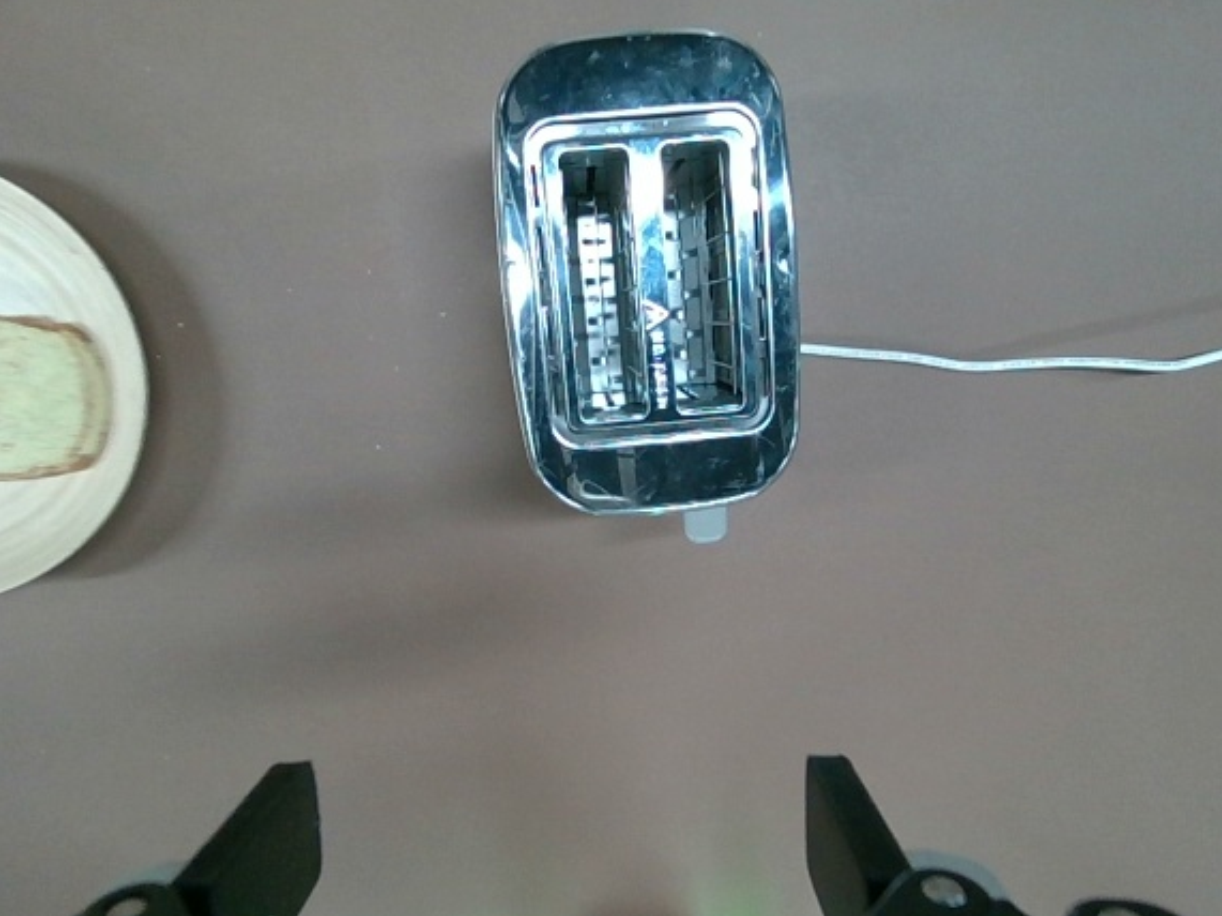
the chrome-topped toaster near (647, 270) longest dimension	24.5cm.
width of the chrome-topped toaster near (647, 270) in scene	15.4cm.
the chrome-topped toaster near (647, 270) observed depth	43.3cm.
